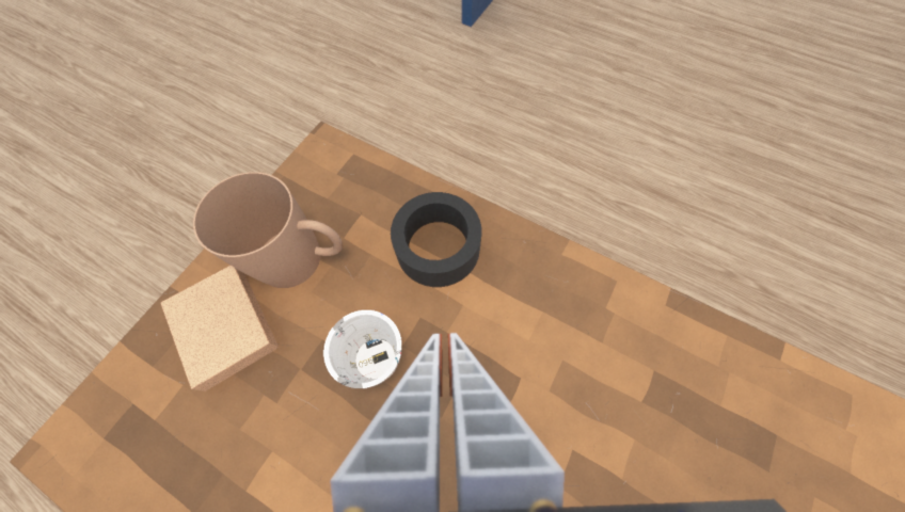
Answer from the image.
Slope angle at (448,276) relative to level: 89 degrees
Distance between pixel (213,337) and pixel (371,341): 174 millimetres
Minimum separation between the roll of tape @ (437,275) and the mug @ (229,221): 56 millimetres
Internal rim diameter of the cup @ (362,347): 68 millimetres
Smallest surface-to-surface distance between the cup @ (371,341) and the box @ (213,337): 83 millimetres
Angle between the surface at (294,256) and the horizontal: 86 degrees
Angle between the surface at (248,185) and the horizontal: 89 degrees
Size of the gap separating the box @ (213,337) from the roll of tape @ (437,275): 170 millimetres
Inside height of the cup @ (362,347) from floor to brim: 65 millimetres
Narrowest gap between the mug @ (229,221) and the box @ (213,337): 12 millimetres
